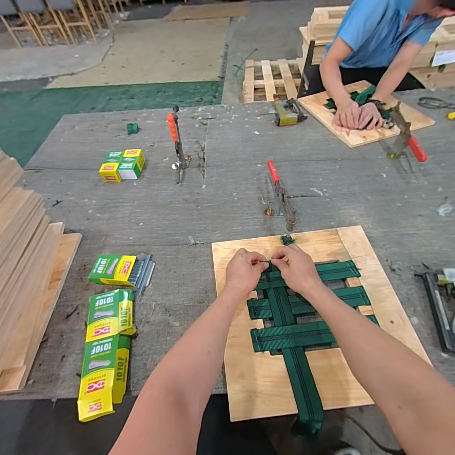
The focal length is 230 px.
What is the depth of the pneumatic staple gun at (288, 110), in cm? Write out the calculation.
Endpoints: (275, 116), (307, 116)
True size ≈ 15.3 cm
Apparent size = 307 − 275 = 32 px
Distance = focal length × true size ÷ apparent size = 230 × 15.3 ÷ 32 = 110.0 cm
